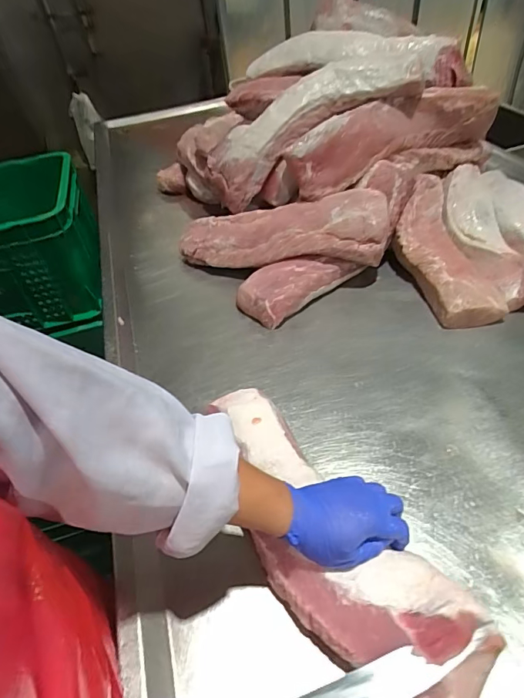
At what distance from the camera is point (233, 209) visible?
37.31 inches

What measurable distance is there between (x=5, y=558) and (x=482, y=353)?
0.721 m

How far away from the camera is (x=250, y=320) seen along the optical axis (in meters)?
0.850

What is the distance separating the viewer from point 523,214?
89.0 cm

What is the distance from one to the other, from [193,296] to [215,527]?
622 millimetres

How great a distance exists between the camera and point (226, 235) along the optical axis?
0.928 meters

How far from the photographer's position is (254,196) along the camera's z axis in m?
0.918

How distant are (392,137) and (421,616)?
2.847 feet

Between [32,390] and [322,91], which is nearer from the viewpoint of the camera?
[32,390]

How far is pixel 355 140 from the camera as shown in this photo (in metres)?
0.879

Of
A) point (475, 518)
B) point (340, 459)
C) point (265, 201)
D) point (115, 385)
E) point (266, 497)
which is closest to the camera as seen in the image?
point (115, 385)

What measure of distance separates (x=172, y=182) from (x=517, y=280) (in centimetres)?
95.0

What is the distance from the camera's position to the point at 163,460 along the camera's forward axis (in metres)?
0.353

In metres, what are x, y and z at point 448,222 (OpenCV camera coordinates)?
(0.395, -0.268, 0.907)

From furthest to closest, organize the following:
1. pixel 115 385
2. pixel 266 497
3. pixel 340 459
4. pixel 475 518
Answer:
1. pixel 340 459
2. pixel 475 518
3. pixel 266 497
4. pixel 115 385

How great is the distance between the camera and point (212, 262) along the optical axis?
3.083ft

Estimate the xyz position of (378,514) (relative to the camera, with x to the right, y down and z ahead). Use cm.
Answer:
(12.1, 17.2, 44.6)

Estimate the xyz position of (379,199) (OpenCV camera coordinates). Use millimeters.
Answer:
(227, -290, 832)

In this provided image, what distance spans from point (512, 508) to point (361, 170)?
2.205 feet

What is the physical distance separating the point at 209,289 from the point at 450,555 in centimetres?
66.6

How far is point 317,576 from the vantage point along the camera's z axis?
0.445 meters

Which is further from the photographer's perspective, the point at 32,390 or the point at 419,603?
the point at 419,603

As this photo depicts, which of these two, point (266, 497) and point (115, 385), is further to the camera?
point (266, 497)
